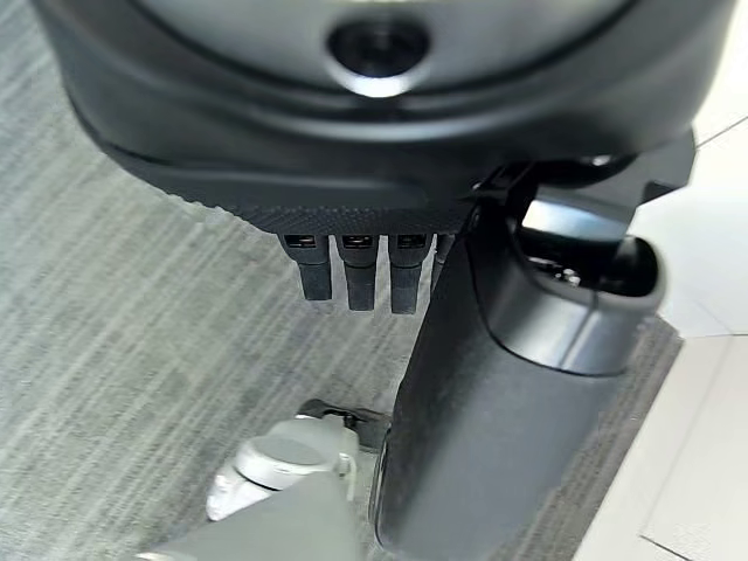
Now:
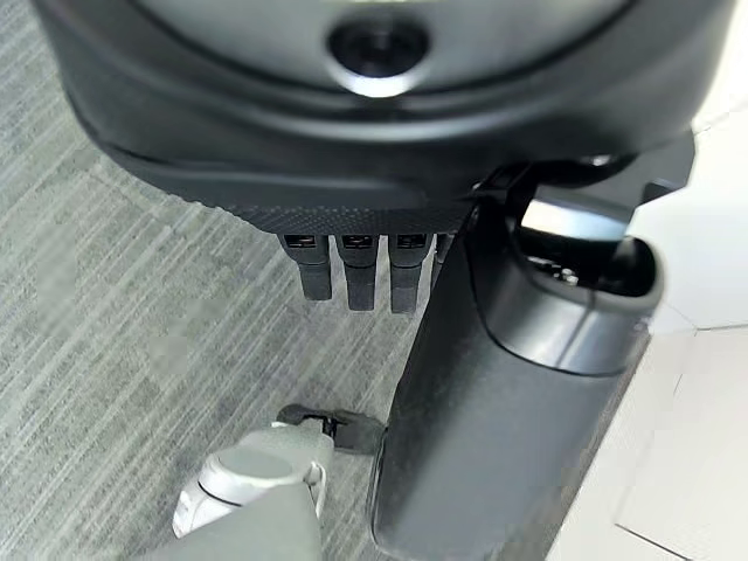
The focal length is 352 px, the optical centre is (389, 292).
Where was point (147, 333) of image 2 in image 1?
[177, 325]
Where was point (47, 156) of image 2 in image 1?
[88, 154]
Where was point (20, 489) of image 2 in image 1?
[51, 472]
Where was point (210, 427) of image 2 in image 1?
[234, 419]
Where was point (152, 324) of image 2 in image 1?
[182, 316]
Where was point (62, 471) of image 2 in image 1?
[92, 457]
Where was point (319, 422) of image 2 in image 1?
[340, 418]
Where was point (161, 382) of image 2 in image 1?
[189, 373]
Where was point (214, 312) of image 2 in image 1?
[241, 306]
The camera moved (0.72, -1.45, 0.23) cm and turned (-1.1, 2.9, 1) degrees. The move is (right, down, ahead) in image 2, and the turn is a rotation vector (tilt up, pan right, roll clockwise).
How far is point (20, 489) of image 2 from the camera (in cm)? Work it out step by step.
In image 1: (51, 472)
Lens distortion: too large to triangulate
Depth by eye ≈ 48.3 cm
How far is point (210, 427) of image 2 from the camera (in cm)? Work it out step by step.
In image 1: (234, 419)
Lens distortion: small
Without the rotation = (234, 419) rotated by (1.1, -2.9, -1) degrees = (216, 417)
Shift in y = 417 - 427 = -10 px
Pixels from centre = 417 - 292 = 125 px
Depth = (focal length * move down - pixels from centre * move ahead) / shift = (352 * (-1.45) - 125 * 0.23) / (-10) = (-510.4 - 28.75) / (-10) = -539.15 / (-10) = 53.9 cm
